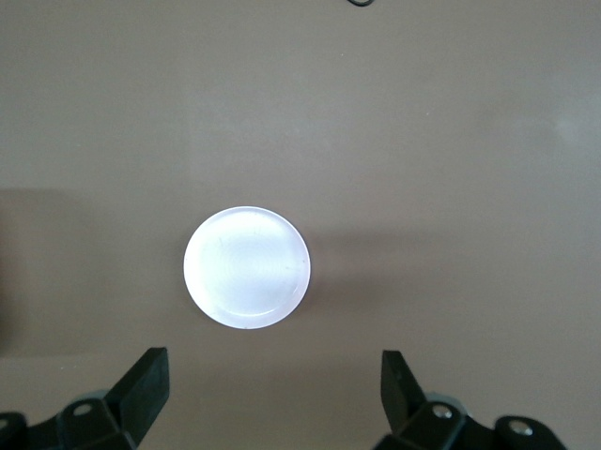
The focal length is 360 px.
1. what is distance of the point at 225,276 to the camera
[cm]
54.7cm.
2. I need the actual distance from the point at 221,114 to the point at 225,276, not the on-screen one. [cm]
23.6cm.
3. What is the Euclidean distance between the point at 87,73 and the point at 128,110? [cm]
7.3cm.
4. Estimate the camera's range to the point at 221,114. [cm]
51.8cm.
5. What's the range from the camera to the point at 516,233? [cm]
55.4cm.
